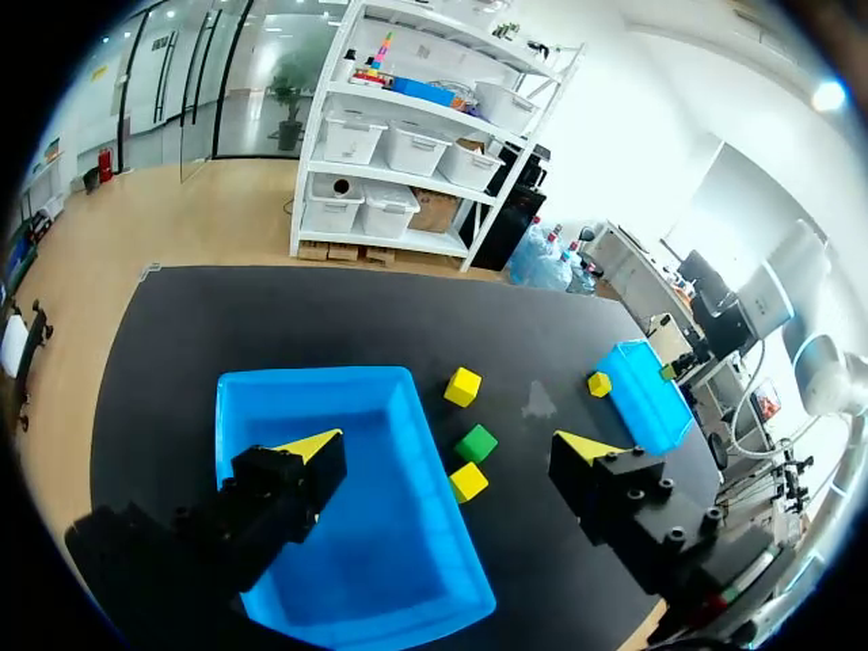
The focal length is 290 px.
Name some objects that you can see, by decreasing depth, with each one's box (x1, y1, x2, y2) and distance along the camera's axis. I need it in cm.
1. black office chair: [578, 226, 604, 278]; 233.9 cm
2. plastic water bottle: [529, 251, 572, 292]; 176.7 cm
3. white metal shelf: [300, 220, 468, 258]; 176.1 cm
4. white plastic storage bin: [361, 180, 420, 239]; 136.5 cm
5. white plastic storage bin: [439, 142, 505, 191]; 131.8 cm
6. white plastic storage bin: [302, 174, 365, 233]; 126.6 cm
7. white metal shelf: [308, 142, 496, 206]; 117.6 cm
8. white plastic storage bin: [387, 121, 452, 176]; 116.5 cm
9. white metal shelf: [328, 81, 526, 146]; 113.9 cm
10. white plastic storage bin: [475, 81, 538, 134]; 109.1 cm
11. white plastic storage bin: [323, 110, 388, 164]; 102.7 cm
12. yellow cube: [587, 372, 612, 397]; 43.4 cm
13. large blue plastic tray: [597, 340, 693, 454]; 37.1 cm
14. yellow cube: [443, 368, 481, 407]; 31.8 cm
15. green cube: [454, 425, 498, 464]; 27.9 cm
16. yellow cube: [449, 462, 488, 503]; 24.5 cm

